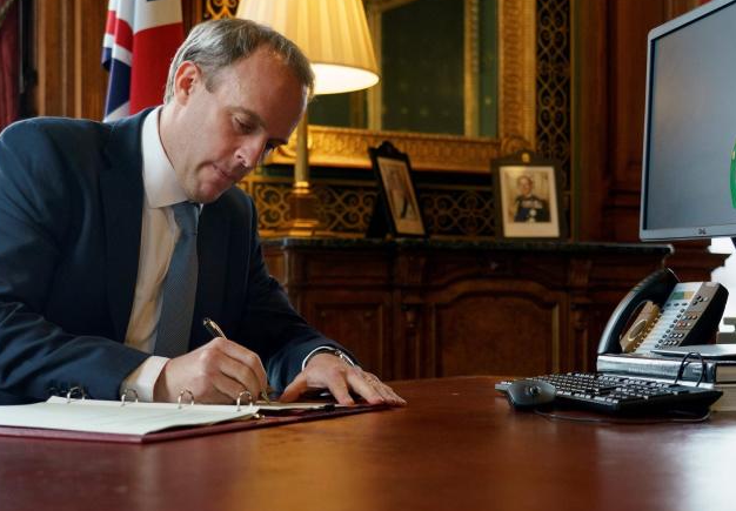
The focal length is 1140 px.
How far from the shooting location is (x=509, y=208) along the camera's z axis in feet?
13.7

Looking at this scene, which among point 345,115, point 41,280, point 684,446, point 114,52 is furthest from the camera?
point 345,115

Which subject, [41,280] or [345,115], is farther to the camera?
[345,115]

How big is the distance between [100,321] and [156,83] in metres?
1.67

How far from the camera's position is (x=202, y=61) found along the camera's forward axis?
2104mm

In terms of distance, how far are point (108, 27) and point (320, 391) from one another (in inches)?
85.5

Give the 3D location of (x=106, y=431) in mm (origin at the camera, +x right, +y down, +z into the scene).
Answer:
(-266, 180, 1161)

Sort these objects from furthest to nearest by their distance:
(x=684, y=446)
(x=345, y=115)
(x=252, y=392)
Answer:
(x=345, y=115) → (x=252, y=392) → (x=684, y=446)

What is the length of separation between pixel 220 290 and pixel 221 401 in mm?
636

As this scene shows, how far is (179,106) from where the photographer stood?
2118mm

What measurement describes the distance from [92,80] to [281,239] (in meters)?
0.86

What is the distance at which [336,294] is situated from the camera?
11.7ft

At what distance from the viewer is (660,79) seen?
213cm

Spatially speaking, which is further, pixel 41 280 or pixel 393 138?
pixel 393 138

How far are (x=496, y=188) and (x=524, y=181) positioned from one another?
4.8 inches

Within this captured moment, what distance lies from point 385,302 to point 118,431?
2.52 metres

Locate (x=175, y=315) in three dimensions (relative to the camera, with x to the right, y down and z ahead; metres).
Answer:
(-0.34, 0.11, 2.04)

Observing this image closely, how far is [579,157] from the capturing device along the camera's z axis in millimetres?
4616

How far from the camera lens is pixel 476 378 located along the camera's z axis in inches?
81.2

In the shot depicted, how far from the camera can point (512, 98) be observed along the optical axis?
4468 mm

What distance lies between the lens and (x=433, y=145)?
4339 mm

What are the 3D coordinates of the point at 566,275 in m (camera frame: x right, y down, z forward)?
(0.67, 0.07, 3.85)
